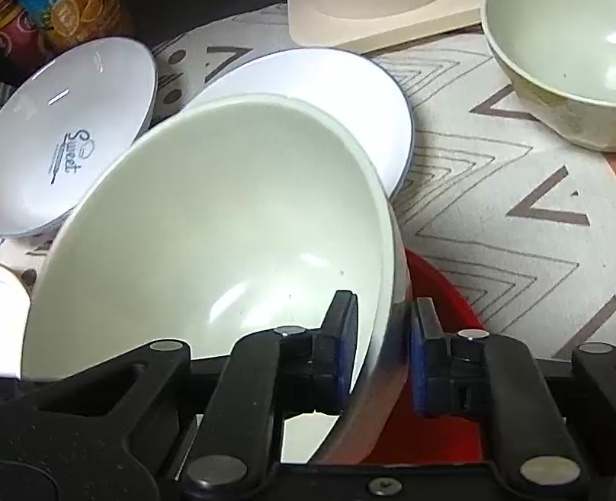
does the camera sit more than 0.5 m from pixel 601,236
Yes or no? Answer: no
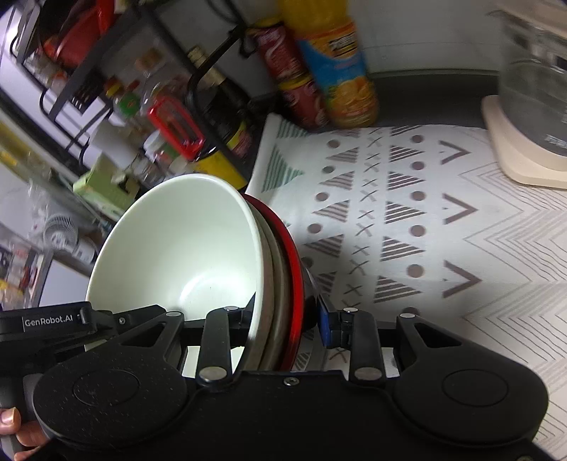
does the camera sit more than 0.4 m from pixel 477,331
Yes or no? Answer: no
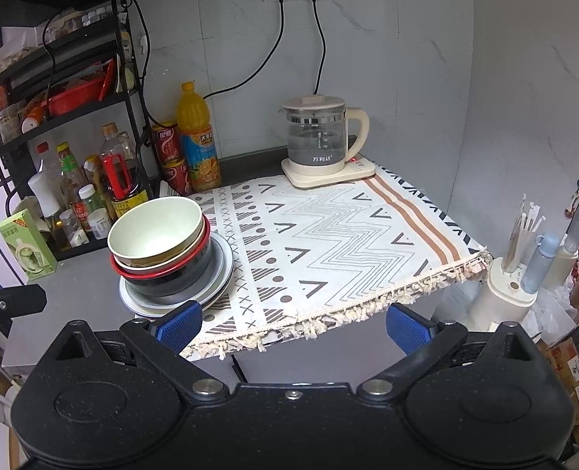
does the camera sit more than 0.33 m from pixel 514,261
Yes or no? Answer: yes
